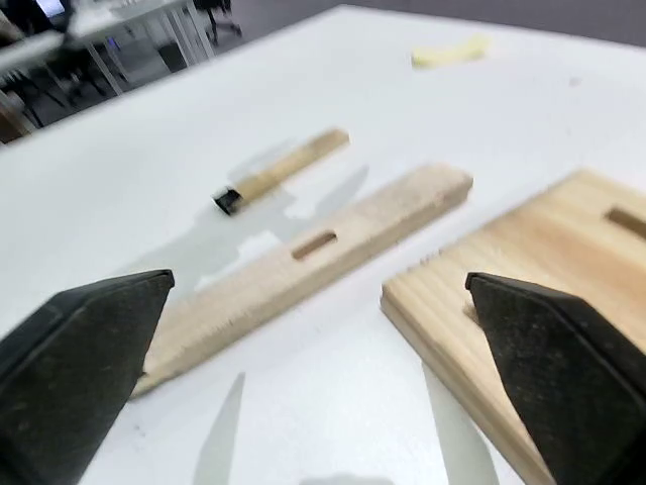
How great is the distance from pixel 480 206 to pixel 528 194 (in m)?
0.031

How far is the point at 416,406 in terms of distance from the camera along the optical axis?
13.0cm

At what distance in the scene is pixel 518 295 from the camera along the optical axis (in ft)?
0.245

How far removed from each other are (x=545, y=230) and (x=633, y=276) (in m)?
0.038

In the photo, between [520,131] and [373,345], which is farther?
[520,131]

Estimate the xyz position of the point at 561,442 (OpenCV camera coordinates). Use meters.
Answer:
(0.050, 0.037, 0.063)

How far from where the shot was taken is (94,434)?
6.6 cm

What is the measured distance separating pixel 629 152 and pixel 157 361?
1.067 feet

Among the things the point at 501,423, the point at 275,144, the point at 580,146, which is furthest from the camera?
the point at 275,144

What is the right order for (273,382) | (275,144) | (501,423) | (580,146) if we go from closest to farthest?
(501,423) < (273,382) < (580,146) < (275,144)

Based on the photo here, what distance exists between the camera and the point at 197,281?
0.675ft

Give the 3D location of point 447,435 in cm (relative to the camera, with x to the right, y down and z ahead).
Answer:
(5.0, 7.0, 12.1)

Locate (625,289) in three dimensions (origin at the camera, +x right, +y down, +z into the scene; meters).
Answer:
(0.125, 0.012, 0.125)

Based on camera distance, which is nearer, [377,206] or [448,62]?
[377,206]

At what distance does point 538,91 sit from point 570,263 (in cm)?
22.7

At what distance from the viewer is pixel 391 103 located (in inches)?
12.44

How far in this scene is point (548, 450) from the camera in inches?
2.59

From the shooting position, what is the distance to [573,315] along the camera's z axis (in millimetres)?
62

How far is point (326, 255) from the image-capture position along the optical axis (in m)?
0.179

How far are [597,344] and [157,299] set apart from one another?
0.106 metres

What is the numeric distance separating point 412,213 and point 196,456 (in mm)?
168

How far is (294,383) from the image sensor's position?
5.79 inches

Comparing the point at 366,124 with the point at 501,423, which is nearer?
the point at 501,423
